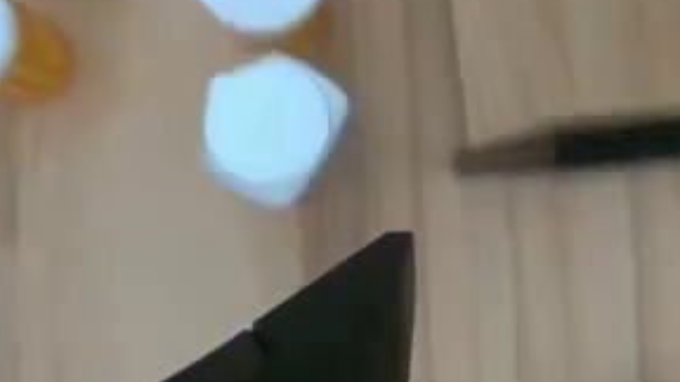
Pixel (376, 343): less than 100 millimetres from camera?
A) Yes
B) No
A)
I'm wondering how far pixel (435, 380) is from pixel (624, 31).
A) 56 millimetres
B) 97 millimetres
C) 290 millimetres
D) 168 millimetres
D)
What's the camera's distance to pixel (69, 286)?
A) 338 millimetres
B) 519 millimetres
A)
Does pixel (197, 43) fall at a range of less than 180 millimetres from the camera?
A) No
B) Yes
A)
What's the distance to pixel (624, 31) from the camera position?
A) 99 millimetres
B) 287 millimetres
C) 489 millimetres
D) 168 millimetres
B)
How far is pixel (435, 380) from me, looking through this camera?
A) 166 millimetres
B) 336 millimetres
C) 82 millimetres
B)
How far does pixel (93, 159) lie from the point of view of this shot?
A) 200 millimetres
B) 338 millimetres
B)
